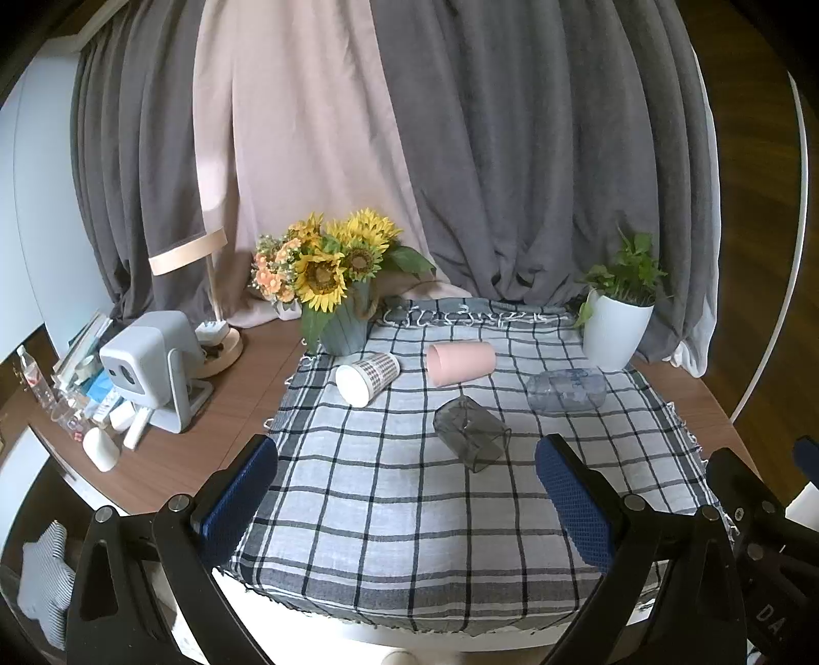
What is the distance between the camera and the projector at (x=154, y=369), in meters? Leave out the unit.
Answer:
0.38
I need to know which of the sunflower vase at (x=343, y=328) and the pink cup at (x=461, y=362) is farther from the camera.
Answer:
sunflower vase
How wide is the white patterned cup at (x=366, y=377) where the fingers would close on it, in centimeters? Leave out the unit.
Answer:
6
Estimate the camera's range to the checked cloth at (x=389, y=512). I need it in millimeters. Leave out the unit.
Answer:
345
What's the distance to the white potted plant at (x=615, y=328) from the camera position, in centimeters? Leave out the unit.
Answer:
49
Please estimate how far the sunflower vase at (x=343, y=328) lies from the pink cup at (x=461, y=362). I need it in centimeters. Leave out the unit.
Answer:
23
